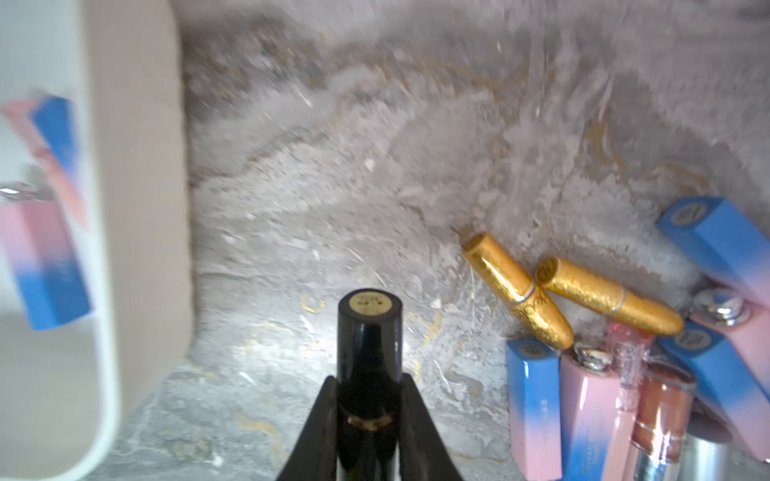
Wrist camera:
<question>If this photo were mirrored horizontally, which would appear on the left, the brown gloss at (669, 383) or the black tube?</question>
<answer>the brown gloss</answer>
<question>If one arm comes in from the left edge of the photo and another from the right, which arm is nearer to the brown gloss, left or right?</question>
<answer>right</answer>
